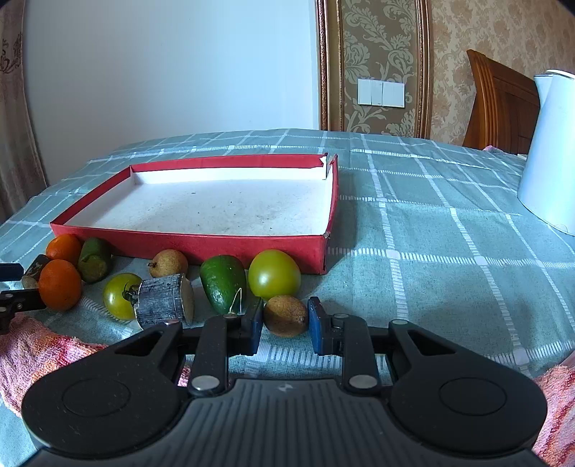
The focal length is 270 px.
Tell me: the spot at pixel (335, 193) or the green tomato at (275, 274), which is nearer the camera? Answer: The green tomato at (275, 274) is closest.
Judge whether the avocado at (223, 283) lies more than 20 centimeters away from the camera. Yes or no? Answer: No.
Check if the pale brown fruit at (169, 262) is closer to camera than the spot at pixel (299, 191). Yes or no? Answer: Yes.
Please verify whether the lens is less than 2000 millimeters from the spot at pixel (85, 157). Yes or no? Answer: Yes.
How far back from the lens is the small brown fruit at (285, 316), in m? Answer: The depth is 0.129 meters.
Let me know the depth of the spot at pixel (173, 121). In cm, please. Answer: The depth is 83.3 centimeters.
